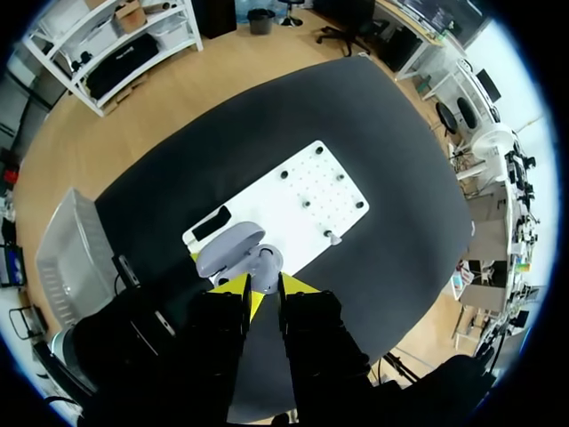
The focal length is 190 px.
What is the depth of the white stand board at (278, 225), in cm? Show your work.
Actual size ≈ 15.7 cm
Edge pixels: (250, 186), (305, 264)
Size in the image = √((305 - 250)² + (264 - 186)²) = 95 px
Distance from the camera = focal length × actual size / size in the image = 190 × 15.7 / 95 = 31.4 cm
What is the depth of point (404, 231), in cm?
32.0
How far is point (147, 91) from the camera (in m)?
1.120
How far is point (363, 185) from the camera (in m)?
0.325
